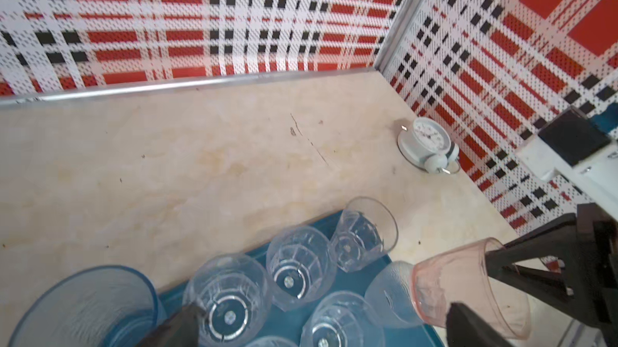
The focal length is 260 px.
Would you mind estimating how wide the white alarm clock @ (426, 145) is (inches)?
The span of the white alarm clock @ (426, 145) from edge to edge is 4.4 inches.
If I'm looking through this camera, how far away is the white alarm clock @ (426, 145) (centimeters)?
The range from the camera to the white alarm clock @ (426, 145) is 58.2 centimeters.
